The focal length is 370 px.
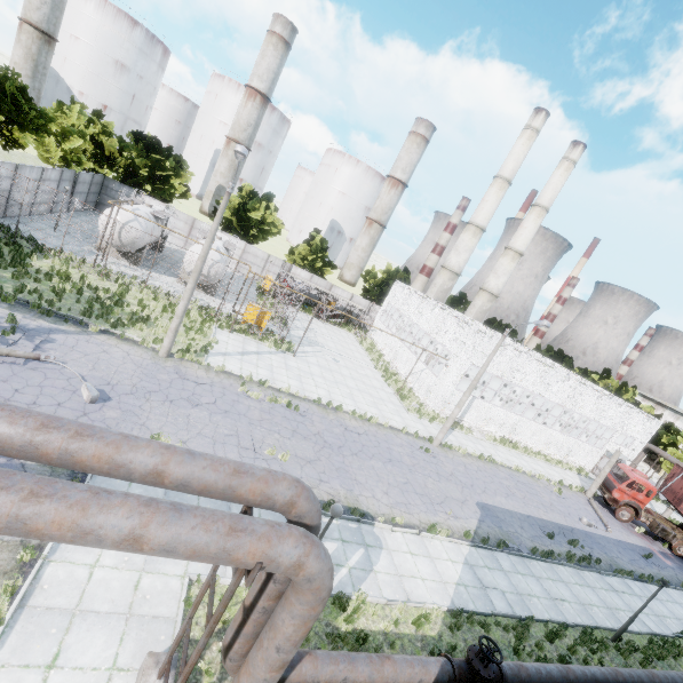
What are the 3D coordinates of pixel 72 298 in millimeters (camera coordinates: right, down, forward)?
(-14029, -2253, 19453)

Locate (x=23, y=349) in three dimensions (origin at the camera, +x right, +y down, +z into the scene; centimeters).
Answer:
(-1190, 31, 1398)

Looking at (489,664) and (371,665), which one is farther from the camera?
(489,664)

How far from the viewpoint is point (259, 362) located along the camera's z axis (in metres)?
23.3

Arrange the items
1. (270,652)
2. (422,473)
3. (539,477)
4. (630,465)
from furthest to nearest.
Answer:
1. (630,465)
2. (539,477)
3. (422,473)
4. (270,652)

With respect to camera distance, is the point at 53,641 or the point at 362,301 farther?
the point at 362,301

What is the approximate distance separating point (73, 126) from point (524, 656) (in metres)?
47.6

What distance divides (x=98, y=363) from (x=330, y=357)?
18.1 m

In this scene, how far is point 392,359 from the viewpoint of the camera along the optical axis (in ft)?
126

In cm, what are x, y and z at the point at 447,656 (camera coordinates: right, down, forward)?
(265, 781, 900)

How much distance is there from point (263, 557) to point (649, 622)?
2262 centimetres

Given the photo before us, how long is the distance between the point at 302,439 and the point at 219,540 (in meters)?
13.3

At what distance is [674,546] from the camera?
88.7ft

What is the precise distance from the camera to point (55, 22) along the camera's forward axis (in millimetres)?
68294

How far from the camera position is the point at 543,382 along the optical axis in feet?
105

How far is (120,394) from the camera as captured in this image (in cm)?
1431

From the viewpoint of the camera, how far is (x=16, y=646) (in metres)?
6.71

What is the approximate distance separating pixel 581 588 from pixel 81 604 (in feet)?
66.1

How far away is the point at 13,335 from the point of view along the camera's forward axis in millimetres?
14418

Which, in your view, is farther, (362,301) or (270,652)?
(362,301)

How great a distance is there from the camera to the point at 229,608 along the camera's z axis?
29.5 feet

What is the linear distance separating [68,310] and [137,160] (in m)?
27.0

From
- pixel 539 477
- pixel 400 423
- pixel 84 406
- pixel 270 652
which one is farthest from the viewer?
pixel 539 477
